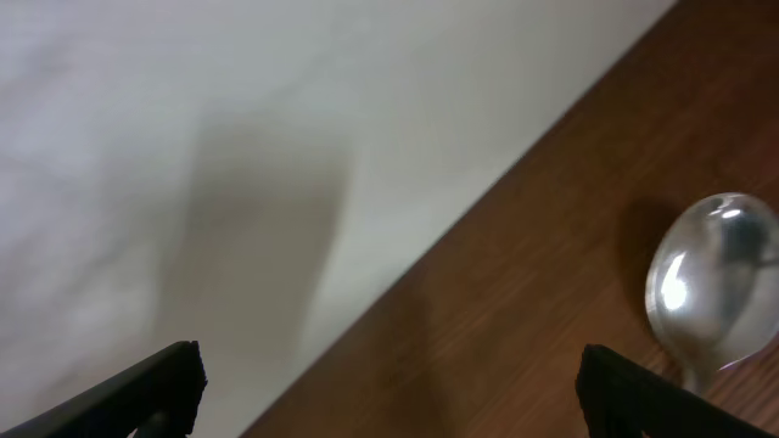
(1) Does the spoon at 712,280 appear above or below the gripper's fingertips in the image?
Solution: above
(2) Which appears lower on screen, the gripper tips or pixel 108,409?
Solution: pixel 108,409
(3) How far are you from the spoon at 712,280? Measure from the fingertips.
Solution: roughly 150 mm
